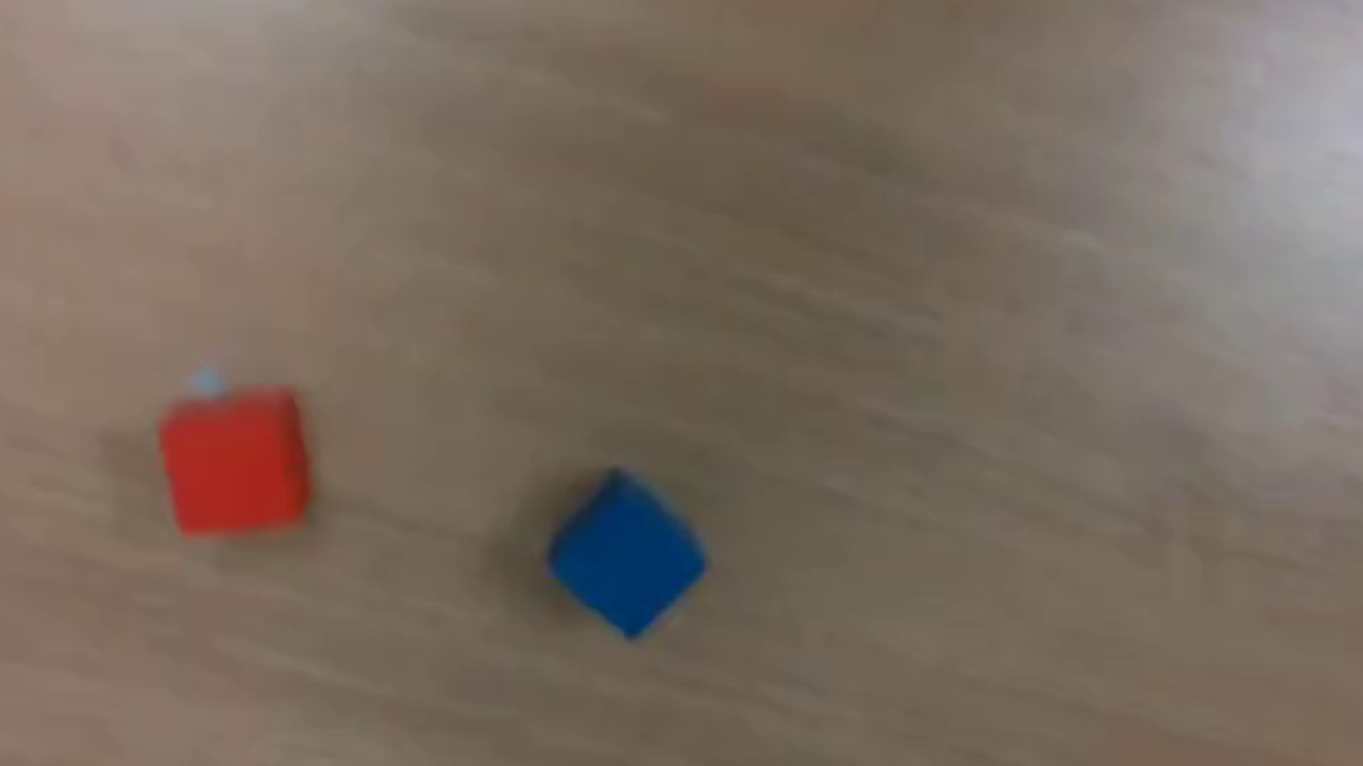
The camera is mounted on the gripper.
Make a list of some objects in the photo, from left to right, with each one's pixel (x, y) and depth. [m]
1. red cube: [235, 462]; 0.322 m
2. blue cube: [625, 555]; 0.331 m

